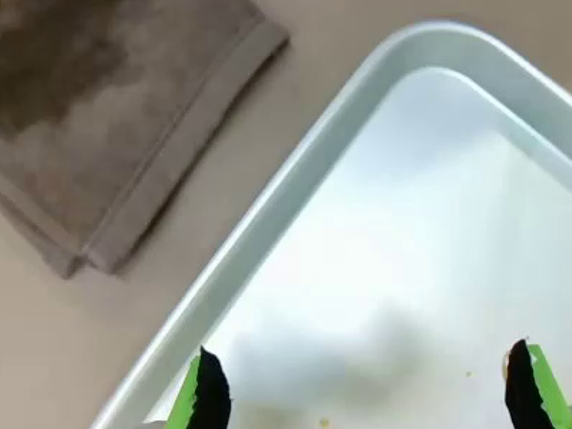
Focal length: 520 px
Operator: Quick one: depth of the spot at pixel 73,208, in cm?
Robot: I'd say 26 cm.
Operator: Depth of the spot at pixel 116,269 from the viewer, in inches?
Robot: Approximately 10 in.
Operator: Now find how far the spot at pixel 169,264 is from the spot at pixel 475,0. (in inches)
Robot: Estimated: 8 in.
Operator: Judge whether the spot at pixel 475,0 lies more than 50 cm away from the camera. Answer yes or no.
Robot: no
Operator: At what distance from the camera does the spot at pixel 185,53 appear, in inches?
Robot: 10 in from the camera.
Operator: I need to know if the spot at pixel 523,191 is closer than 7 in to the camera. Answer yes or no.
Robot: no
